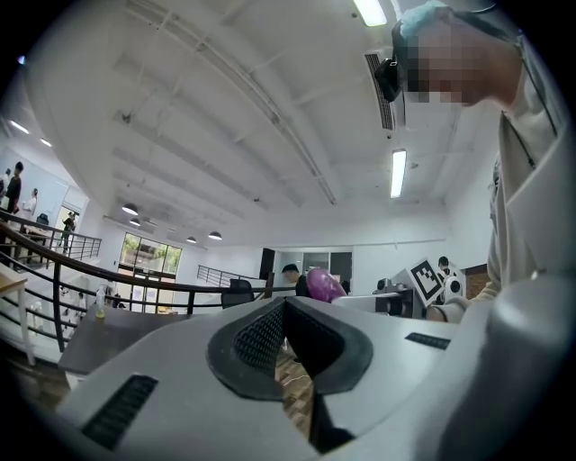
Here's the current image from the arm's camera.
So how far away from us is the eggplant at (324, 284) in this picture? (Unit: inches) The depth is 7.8in.
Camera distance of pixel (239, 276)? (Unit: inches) Around 199.2in.
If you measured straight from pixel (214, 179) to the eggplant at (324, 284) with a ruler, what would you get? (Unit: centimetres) Somewhere around 430.5cm.
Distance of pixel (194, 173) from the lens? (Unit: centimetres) Approximately 339.2cm.
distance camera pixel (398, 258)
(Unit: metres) 2.387m, roughly.
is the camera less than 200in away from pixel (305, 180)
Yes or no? Yes
